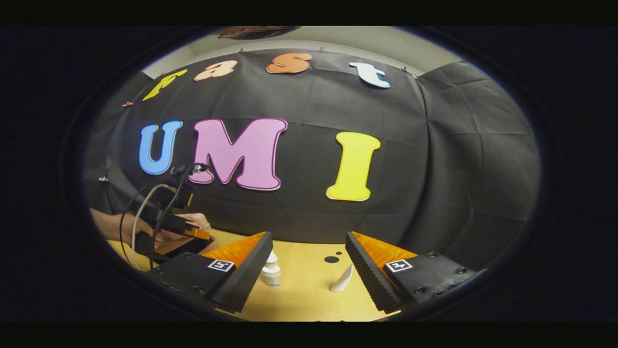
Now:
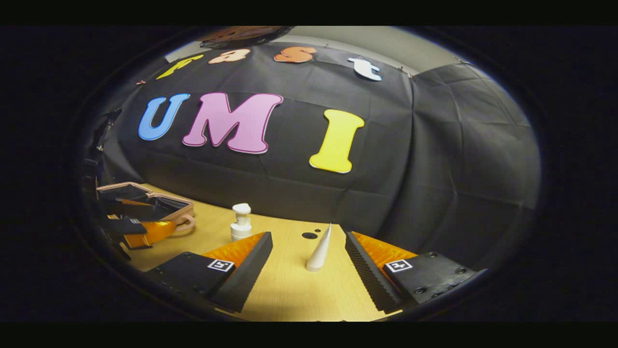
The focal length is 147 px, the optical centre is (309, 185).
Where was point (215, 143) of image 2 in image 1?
[223, 180]
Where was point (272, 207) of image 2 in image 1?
[292, 235]
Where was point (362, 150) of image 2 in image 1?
[380, 174]
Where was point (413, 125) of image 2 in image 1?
[429, 138]
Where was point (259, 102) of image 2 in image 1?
[261, 130]
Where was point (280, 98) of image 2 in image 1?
[284, 124]
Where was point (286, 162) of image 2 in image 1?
[302, 196]
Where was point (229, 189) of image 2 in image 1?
[247, 221]
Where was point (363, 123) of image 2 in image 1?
[379, 144]
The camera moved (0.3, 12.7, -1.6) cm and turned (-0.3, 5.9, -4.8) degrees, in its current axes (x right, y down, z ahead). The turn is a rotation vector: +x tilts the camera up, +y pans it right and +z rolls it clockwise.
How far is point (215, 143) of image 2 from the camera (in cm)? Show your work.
Match in image 1: (223, 180)
Lens distortion: too large to triangulate
Depth by eye ≈ 44.2 cm
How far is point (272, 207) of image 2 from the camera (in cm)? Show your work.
Match in image 1: (292, 235)
Lens distortion: too large to triangulate
Depth by eye ≈ 56.3 cm
